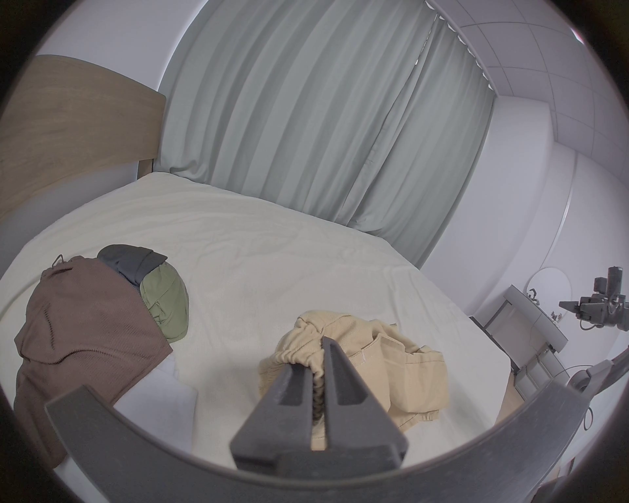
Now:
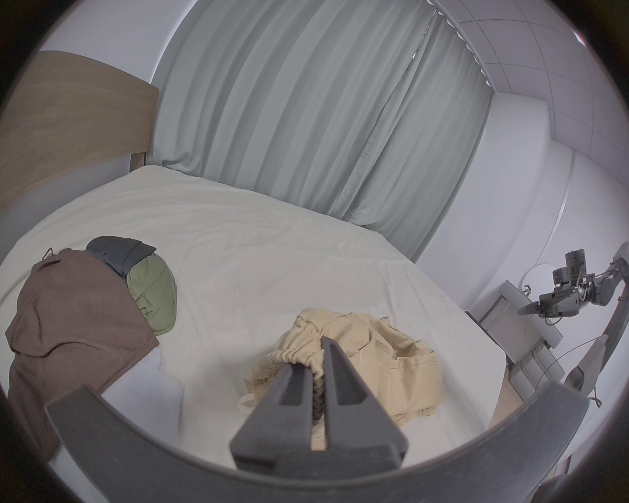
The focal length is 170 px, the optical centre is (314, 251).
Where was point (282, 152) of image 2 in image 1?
[288, 160]
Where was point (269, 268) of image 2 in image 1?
[277, 276]
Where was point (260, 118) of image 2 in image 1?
[267, 126]
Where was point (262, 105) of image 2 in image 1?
[268, 113]
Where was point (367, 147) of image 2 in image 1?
[371, 154]
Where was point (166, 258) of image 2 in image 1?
[177, 266]
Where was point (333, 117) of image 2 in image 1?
[338, 124]
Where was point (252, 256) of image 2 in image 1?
[261, 264]
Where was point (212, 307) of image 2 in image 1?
[223, 315]
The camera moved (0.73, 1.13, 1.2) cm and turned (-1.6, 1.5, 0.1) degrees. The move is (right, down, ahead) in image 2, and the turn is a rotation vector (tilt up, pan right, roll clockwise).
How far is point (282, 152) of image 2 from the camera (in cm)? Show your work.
In image 1: (288, 160)
Lens distortion: too large to triangulate
Estimated depth ≈ 100.9 cm
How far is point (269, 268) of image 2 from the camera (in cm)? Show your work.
In image 1: (277, 276)
Lens distortion: small
Without the rotation = (277, 276) rotated by (1.6, -1.5, -0.1) degrees = (272, 271)
Shift in x = 272 - 269 = 3 px, too small to triangulate
Estimated depth ≈ 44.9 cm
